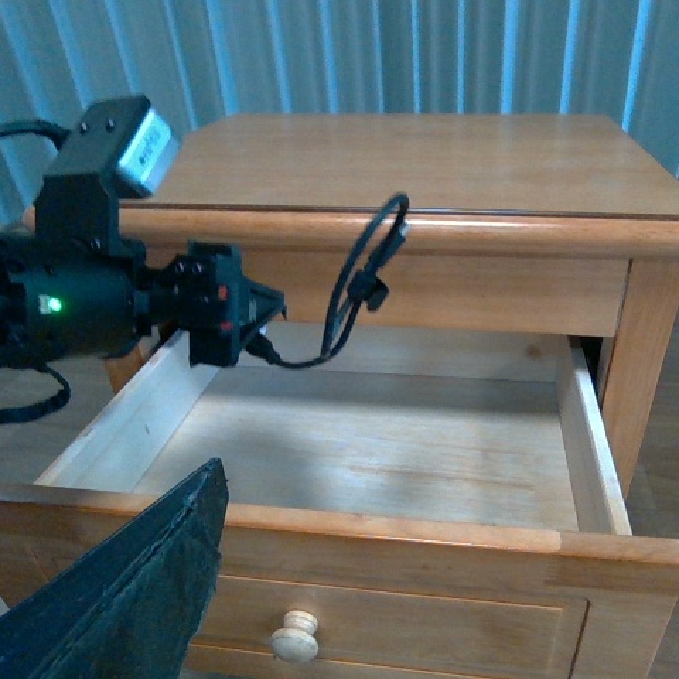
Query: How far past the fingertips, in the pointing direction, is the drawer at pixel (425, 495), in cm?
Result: Approx. 23.5 centimeters
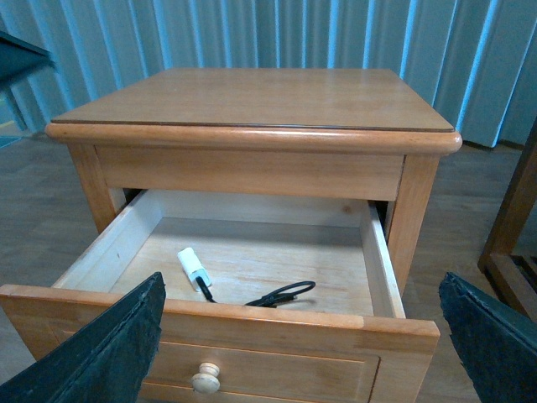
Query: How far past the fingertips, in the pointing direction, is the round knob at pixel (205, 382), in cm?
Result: Approx. 9.4 centimeters
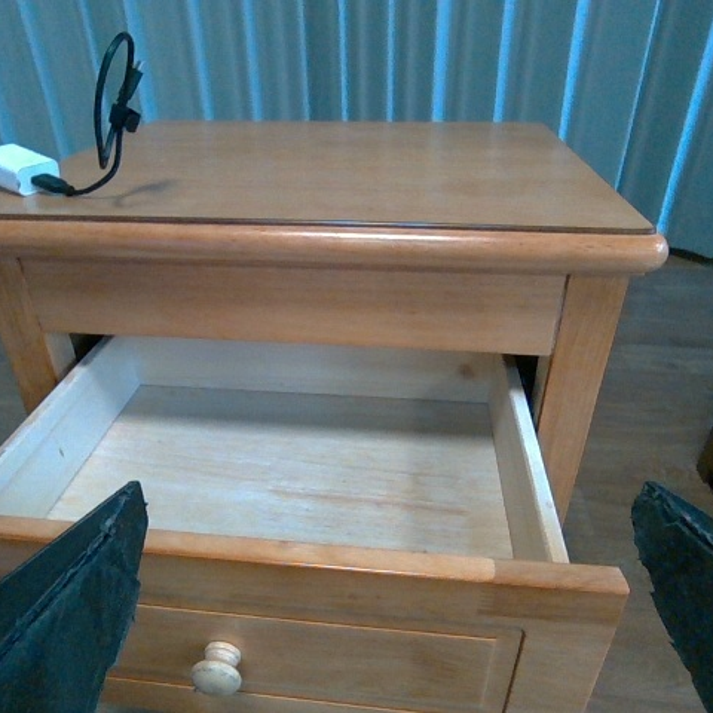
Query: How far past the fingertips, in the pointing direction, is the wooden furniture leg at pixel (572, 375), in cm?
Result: Approx. 27.9 centimeters
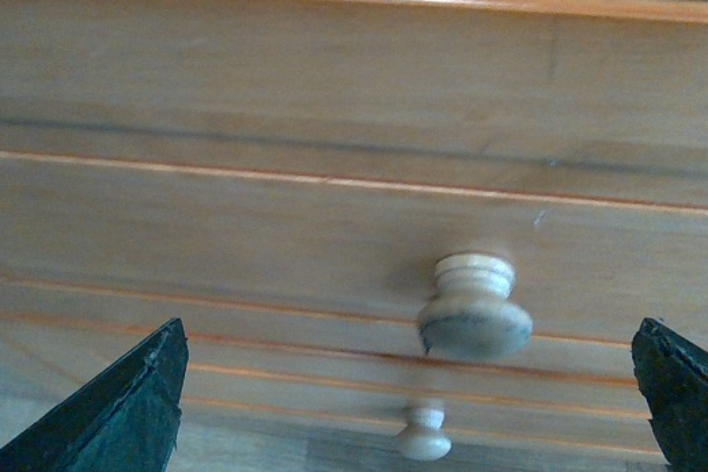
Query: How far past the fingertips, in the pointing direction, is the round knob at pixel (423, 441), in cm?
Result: Approx. 8.7 centimeters
